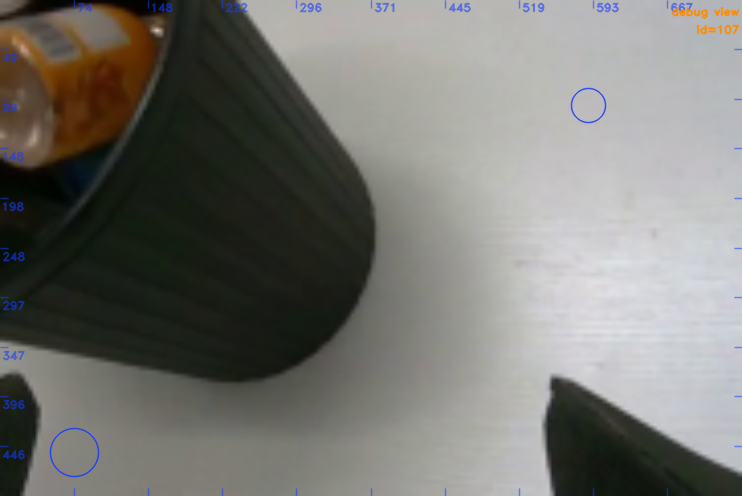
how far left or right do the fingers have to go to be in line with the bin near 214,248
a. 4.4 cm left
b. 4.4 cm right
a. 4.4 cm left
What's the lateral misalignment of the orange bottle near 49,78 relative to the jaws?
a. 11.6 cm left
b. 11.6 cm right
a. 11.6 cm left
